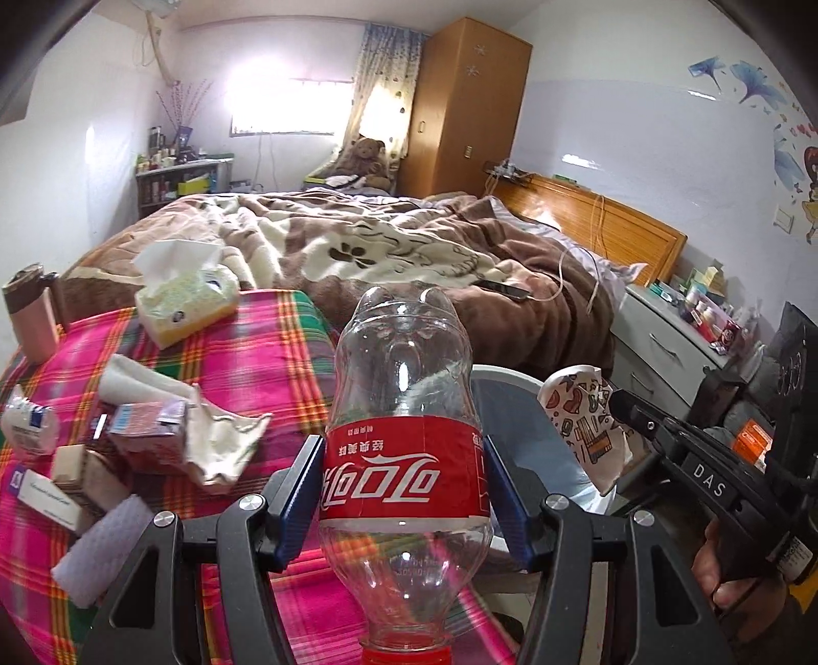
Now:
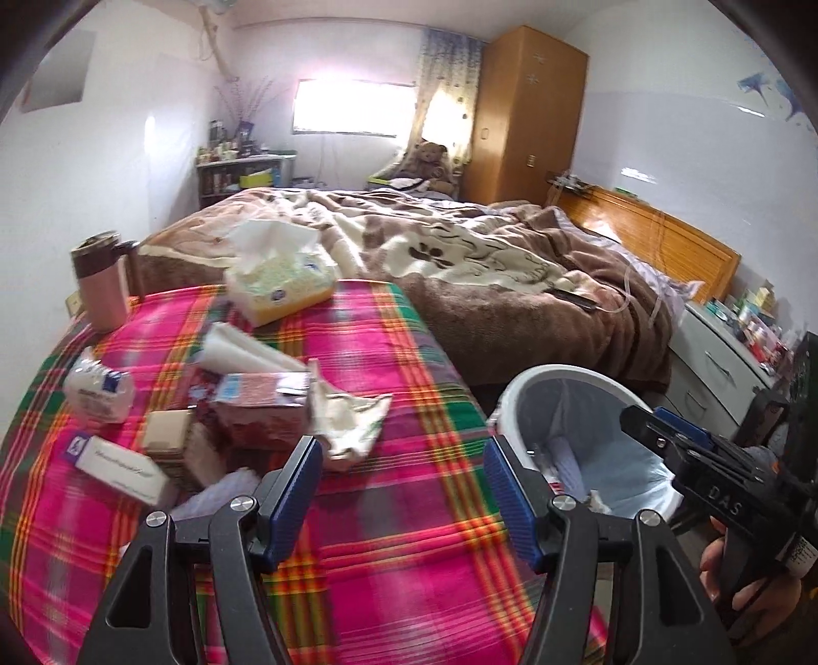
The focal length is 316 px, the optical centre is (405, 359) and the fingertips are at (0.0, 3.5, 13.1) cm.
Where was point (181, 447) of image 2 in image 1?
[79, 479]
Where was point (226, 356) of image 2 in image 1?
[120, 388]
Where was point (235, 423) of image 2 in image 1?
[130, 451]
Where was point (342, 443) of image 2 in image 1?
[215, 468]
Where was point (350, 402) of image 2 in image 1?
[235, 423]
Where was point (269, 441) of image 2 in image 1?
[160, 466]
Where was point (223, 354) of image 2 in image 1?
[117, 385]
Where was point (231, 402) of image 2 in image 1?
[121, 433]
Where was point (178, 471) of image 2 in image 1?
[83, 500]
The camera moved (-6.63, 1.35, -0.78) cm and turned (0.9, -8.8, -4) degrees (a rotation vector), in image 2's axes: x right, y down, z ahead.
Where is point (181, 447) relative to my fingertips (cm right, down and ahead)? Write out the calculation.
Match in image 1: (79, 479)
Lens distortion: too large to triangulate
Depth by eye: about 14.1 cm
Right of the camera: about -12.7 cm
Down from the camera: about 5.0 cm
From the fingertips = (right, down, depth) - fingertips = (-12.7, 5.0, 14.1) - (0.0, 3.5, 13.1) = (-12.7, 1.5, 1.0) cm
Between the fingers? no
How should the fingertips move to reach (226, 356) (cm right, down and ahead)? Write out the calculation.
Match in image 1: (120, 388)
Lens distortion: too large to triangulate
Depth by eye: about 22.2 cm
Right of the camera: about -14.3 cm
Down from the camera: about -0.2 cm
From the fingertips = (right, down, depth) - fingertips = (-14.3, -0.2, 22.2) - (0.0, 3.5, 13.1) = (-14.3, -3.7, 9.1) cm
Between the fingers? no
